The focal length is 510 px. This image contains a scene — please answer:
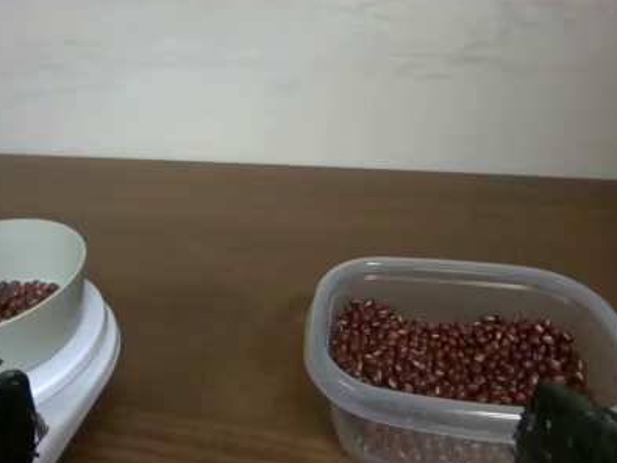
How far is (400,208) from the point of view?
537 mm

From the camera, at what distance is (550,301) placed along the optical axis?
0.992 feet

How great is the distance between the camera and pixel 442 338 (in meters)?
0.311

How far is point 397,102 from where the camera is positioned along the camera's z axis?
0.583 metres

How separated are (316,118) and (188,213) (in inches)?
7.63

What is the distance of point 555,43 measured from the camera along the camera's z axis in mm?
536

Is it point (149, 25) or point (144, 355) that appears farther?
point (149, 25)

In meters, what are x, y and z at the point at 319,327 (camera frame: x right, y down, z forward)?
(0.005, 0.049, 0.264)

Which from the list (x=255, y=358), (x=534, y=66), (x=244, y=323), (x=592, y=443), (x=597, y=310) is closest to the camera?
(x=592, y=443)

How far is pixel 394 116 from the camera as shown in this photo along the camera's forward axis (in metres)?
0.591

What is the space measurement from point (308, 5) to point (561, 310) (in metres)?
0.405

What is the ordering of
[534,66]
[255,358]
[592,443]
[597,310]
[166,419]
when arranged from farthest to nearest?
1. [534,66]
2. [255,358]
3. [166,419]
4. [597,310]
5. [592,443]

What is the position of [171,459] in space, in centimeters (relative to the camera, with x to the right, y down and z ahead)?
(-7.6, 12.5, 27.9)

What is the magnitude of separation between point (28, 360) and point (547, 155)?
0.562 meters

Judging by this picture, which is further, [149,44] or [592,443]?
[149,44]

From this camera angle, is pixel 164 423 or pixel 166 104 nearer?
pixel 164 423

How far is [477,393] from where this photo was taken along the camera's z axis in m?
0.274

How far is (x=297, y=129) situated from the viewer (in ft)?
2.001

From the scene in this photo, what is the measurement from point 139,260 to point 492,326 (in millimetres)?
298

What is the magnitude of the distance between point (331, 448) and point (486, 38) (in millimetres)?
449

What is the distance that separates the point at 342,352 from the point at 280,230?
23.3 cm

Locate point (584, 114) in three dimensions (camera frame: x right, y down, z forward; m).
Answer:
(0.306, -0.129, 0.570)

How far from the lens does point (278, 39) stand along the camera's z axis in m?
0.562
